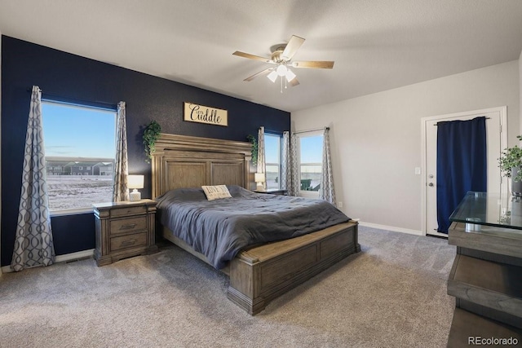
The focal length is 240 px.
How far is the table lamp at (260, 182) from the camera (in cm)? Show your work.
Opposite edges: (259, 172), (260, 191)
Physical size ≈ 40.0 cm
Apparent size = √((260 − 259)² + (191 − 172)²) = 19 px
Distance = focal length × physical size ÷ apparent size = 240 × 40.0 ÷ 19 = 505.3 cm
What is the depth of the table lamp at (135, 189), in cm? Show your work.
Opposite edges: (135, 174), (135, 201)
Physical size ≈ 39.0 cm
Apparent size = 201 − 174 = 27 px
Distance = focal length × physical size ÷ apparent size = 240 × 39.0 ÷ 27 = 346.7 cm
